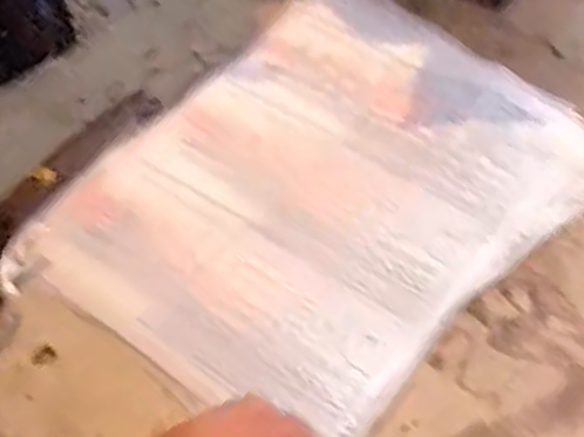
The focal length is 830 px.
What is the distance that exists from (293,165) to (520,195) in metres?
0.164

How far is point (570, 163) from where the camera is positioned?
611mm

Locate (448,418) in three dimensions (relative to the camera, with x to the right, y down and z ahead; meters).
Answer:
(0.094, 0.120, 0.488)

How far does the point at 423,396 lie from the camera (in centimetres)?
49.4

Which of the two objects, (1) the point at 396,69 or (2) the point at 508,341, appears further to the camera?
(1) the point at 396,69

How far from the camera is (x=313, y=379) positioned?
0.489m

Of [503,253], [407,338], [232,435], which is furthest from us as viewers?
[503,253]

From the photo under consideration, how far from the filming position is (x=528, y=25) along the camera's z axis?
697 mm

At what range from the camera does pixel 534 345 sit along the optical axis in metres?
0.525

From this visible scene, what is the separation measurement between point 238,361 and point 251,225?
105 millimetres

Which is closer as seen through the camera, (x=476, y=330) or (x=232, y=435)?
(x=232, y=435)

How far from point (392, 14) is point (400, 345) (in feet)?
1.030

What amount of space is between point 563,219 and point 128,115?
32.3cm

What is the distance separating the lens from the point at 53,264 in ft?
1.753

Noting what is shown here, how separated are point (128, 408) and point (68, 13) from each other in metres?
0.410

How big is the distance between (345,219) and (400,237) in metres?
0.040

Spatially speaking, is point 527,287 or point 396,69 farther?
point 396,69

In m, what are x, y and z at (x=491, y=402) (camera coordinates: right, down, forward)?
(0.122, 0.113, 0.499)

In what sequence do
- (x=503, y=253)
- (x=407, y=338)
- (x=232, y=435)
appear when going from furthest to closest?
(x=503, y=253), (x=407, y=338), (x=232, y=435)

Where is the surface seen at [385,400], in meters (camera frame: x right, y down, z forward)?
(0.055, 0.108, 0.486)

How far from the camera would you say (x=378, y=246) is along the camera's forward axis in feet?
1.839

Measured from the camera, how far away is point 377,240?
0.564 m

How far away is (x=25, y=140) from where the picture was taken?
0.624 metres
